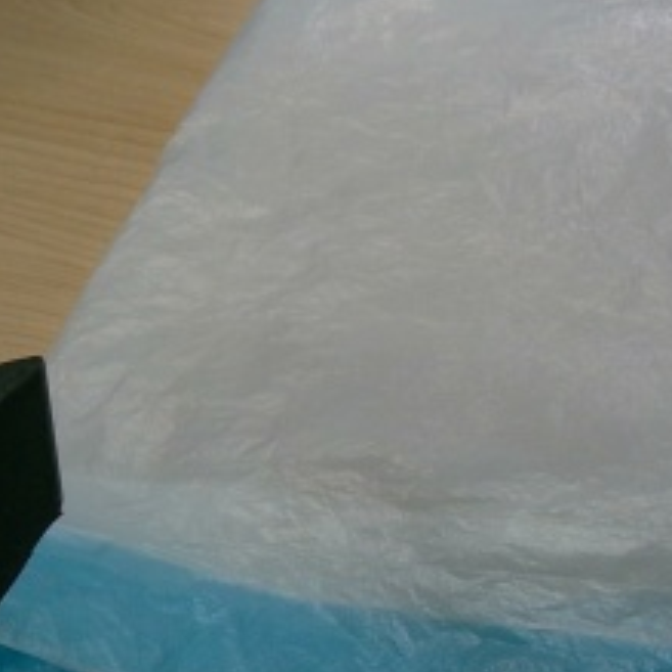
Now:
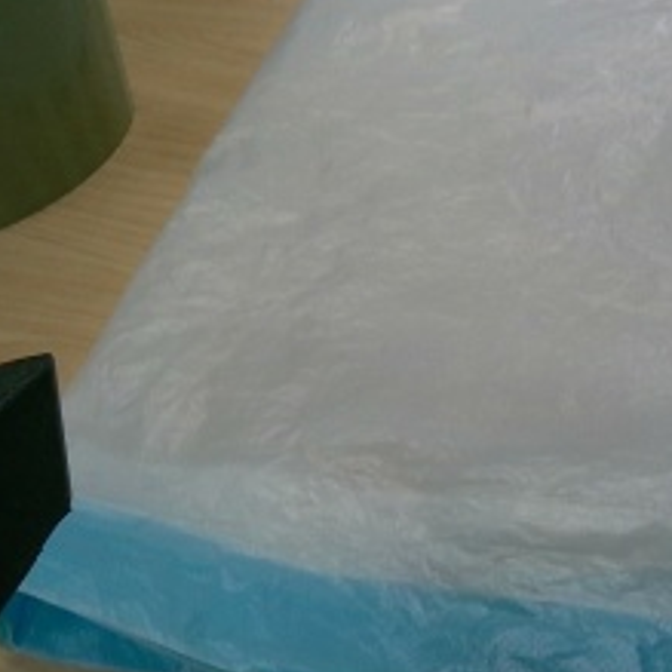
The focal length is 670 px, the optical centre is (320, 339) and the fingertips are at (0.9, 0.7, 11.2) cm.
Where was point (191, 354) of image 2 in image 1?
[157, 358]
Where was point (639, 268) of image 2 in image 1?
[623, 272]
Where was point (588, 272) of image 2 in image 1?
[571, 275]
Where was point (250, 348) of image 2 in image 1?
[220, 352]
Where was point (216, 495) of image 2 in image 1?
[186, 515]
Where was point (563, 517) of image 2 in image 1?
[556, 538]
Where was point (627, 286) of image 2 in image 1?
[611, 291]
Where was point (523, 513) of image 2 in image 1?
[514, 534]
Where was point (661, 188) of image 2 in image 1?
[642, 189]
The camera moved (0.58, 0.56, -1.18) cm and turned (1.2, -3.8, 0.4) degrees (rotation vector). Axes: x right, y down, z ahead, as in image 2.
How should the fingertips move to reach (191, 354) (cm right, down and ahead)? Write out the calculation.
Same point in image 1: (157, 358)
Lens distortion: small
Without the rotation = (157, 358) rotated by (-1.2, 3.8, -0.4) degrees = (203, 373)
Parallax in y = 373 - 354 = 19 px
Pixels from centre = 373 - 339 = 34 px
Depth = (focal length · move down - pixels from centre · move ahead) / parallax = (670 · 0.56 - 34 · (-1.18)) / 19 = (375.2 - (-40.12)) / 19 = 415.32 / 19 = 21.9 cm
Right of the camera = (x - centre x) · depth / focal length = (191 - 320) · 21.9 / 670 = -4.2 cm
Down from the camera = (y - centre y) · depth / focal length = (354 - 339) · 21.9 / 670 = 0.5 cm
From the fingertips = (right, down, depth) - fingertips = (-4.2, 0.5, 21.9) - (0.9, 0.7, 11.2) = (-5.1, -0.2, 10.7) cm
Between the fingers? no
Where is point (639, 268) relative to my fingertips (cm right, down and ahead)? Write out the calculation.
Same point in image 1: (623, 272)
Lens distortion: small
Without the rotation = (623, 272) rotated by (-1.2, 3.8, -0.4) degrees = (677, 282)
Parallax in x = 677 - 639 = 38 px
Pixels from centre = 677 - 320 = 357 px
Depth = (focal length · move right - pixels from centre · move ahead) / parallax = (670 · 0.58 - 357 · (-1.18)) / 38 = (388.6 - (-421.26)) / 38 = 809.86 / 38 = 21.3 cm
Right of the camera = (x - centre x) · depth / focal length = (639 - 320) · 21.3 / 670 = 10.1 cm
Down from the camera = (y - centre y) · depth / focal length = (268 - 339) · 21.3 / 670 = -2.3 cm
From the fingertips = (right, down, depth) - fingertips = (10.1, -2.3, 21.3) - (0.9, 0.7, 11.2) = (9.2, -3.0, 10.1) cm
Between the fingers? no
